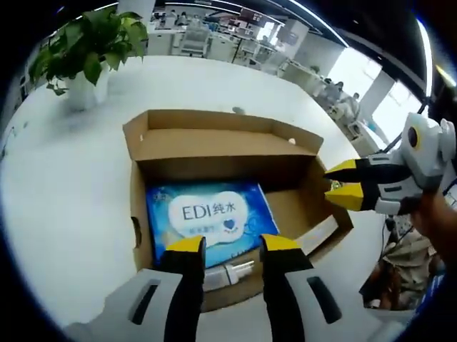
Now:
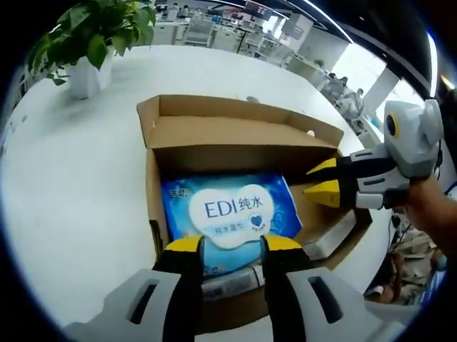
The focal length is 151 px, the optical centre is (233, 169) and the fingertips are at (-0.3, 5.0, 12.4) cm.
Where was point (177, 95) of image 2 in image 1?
[165, 110]
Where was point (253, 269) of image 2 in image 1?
[225, 268]
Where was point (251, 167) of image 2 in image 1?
[227, 175]
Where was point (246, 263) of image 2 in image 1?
[218, 263]
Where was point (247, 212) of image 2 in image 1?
[220, 216]
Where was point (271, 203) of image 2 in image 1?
[246, 208]
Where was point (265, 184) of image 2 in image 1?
[240, 191]
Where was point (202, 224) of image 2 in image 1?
[179, 225]
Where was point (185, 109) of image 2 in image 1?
[172, 122]
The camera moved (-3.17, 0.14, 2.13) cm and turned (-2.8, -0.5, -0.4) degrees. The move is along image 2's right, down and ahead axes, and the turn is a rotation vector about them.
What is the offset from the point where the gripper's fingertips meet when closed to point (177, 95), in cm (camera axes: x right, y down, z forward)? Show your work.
In image 1: (165, 110)
Lens distortion: too large to triangulate
Depth ≈ 22.4 cm
Right of the camera ≈ -9.7 cm
Down from the camera ≈ -12.7 cm
Offset = (right, down, depth) - fingertips = (-9.7, -12.7, 22.4) - (-0.3, 5.0, 12.4) = (-9.4, -17.7, 10.0) cm
Would closing now pinch that exact spot? no
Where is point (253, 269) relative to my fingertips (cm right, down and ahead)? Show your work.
In image 1: (225, 268)
Lens distortion: too large to triangulate
Depth ≈ 13.9 cm
Right of the camera ≈ 2.2 cm
Down from the camera ≈ 11.1 cm
Offset = (right, down, depth) - fingertips = (2.2, 11.1, 13.9) - (-0.3, 5.0, 12.4) = (2.5, 6.1, 1.5) cm
Would closing now pinch that exact spot? no
